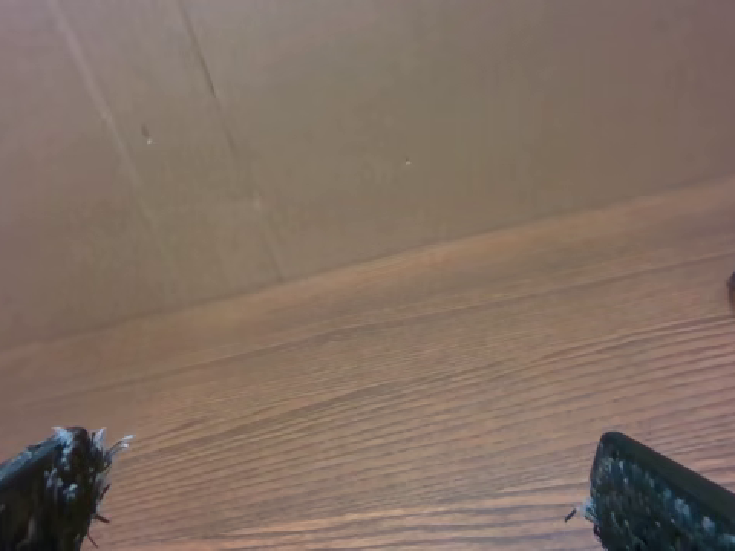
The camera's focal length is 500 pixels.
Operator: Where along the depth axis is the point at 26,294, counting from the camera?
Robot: Its depth is about 68.4 centimetres.
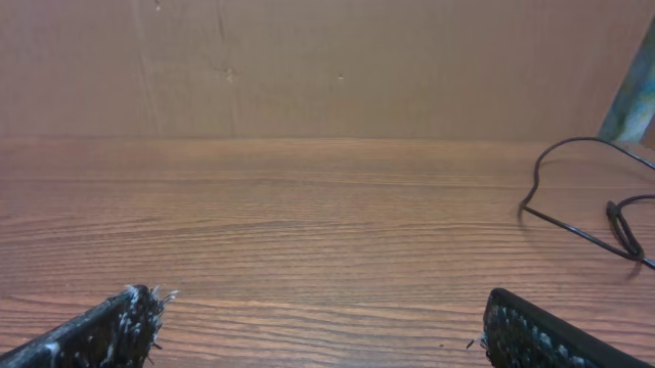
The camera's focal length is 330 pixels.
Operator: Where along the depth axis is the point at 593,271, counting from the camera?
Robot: Its depth is about 33.0 centimetres.
